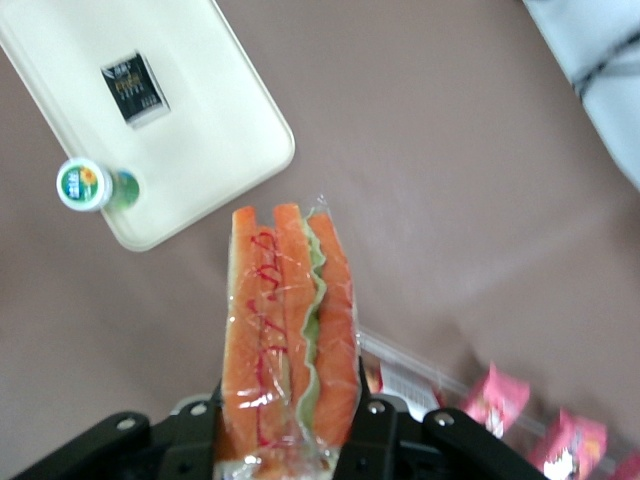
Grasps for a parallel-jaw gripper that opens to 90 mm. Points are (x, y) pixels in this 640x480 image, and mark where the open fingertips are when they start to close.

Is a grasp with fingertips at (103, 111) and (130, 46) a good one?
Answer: No

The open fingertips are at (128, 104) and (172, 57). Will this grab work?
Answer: No

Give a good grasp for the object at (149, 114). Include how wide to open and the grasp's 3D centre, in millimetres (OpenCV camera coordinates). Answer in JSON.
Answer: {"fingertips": [[115, 106], [166, 79]], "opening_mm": 75, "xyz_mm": [-234, -189, 489]}

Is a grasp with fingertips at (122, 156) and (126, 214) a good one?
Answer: No

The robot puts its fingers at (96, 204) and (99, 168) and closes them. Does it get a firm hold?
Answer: No

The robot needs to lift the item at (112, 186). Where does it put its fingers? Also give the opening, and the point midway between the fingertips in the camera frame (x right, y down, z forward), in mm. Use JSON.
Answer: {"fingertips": [[95, 219], [101, 153]], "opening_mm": 78, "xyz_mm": [-266, -64, 450]}

